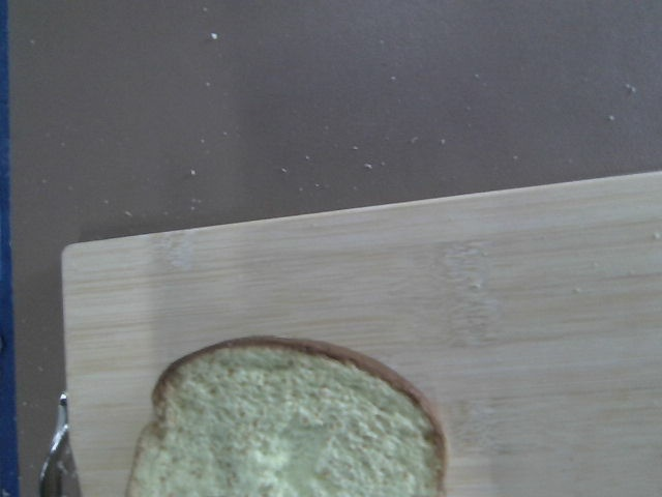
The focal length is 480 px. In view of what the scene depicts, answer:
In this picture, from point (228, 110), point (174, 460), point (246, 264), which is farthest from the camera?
point (228, 110)

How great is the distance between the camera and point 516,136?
7.58 inches

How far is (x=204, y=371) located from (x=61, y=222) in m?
0.11

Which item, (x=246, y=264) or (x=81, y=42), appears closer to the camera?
(x=246, y=264)

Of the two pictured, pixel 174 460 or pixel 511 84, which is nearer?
pixel 174 460

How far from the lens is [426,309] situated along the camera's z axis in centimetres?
17.8

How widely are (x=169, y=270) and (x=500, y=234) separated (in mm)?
130

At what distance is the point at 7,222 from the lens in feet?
0.73

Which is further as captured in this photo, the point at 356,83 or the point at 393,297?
the point at 356,83

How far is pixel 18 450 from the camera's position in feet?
0.70

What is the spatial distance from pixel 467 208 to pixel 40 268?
19.0 centimetres

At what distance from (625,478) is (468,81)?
0.521ft

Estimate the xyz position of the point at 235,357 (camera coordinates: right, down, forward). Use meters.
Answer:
(-0.034, 0.039, 0.167)

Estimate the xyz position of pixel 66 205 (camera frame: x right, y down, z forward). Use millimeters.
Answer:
(-122, -19, 220)

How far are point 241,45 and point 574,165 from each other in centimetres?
15.0

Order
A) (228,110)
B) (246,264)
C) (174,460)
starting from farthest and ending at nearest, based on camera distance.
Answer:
(228,110) → (246,264) → (174,460)

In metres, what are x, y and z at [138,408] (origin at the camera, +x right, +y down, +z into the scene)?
(-0.078, 0.064, 0.191)

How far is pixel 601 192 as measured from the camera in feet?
0.56

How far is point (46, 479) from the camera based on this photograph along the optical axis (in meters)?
0.21

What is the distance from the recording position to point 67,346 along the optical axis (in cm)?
19.8

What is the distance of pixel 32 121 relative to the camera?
0.742 ft

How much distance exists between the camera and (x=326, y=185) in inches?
7.98

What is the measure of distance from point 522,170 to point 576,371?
0.08 metres
